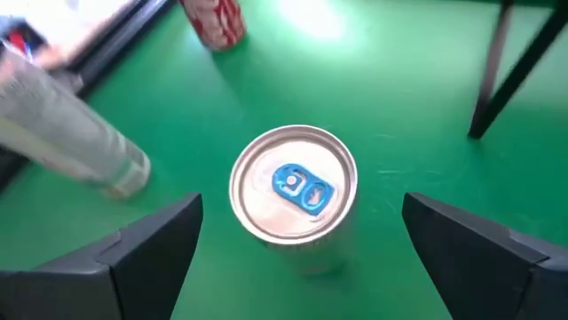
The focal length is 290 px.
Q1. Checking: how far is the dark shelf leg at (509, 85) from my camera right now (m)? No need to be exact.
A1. about 0.19 meters

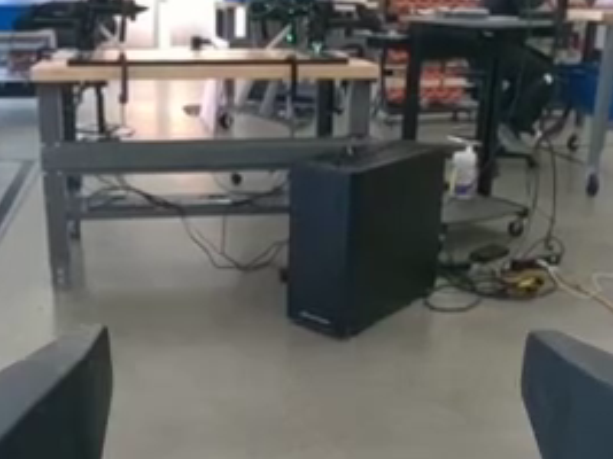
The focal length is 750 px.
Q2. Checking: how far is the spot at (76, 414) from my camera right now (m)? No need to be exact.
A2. about 0.09 meters

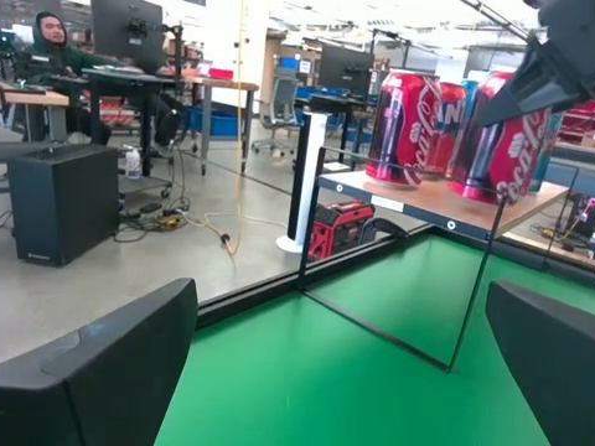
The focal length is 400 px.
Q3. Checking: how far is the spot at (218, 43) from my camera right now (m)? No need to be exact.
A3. about 4.14 meters

